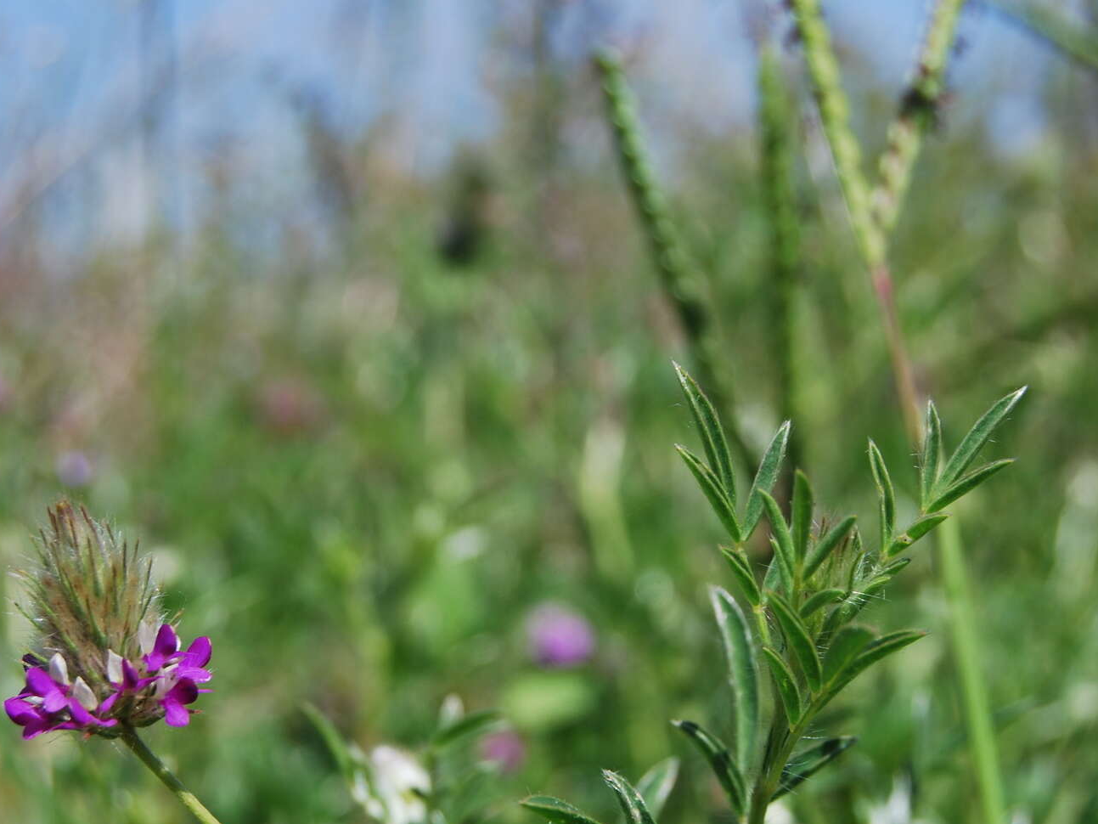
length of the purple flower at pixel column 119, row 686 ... 2.1 cm.
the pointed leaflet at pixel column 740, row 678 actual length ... 2.2 cm.
